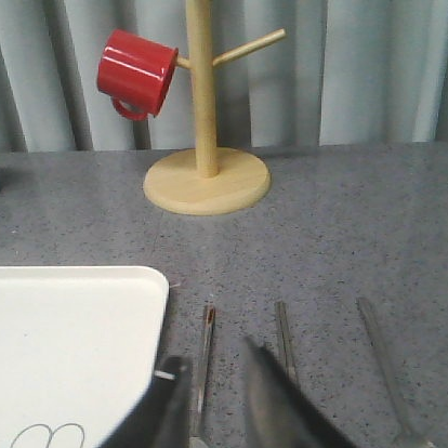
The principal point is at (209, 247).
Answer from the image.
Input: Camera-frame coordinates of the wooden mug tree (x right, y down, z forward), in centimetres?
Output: [0.0, -7.9, 61.3]
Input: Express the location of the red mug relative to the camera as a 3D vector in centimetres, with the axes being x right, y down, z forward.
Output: [-7.0, -17.6, 51.9]
